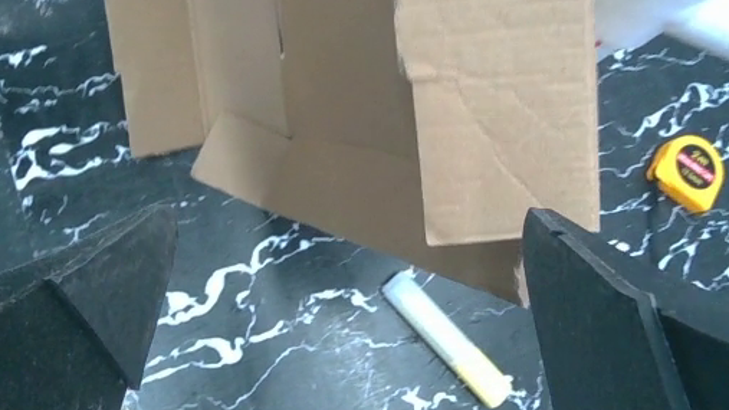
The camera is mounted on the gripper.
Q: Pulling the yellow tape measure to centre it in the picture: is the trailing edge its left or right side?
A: Right.
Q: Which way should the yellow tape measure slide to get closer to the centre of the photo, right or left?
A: Left.
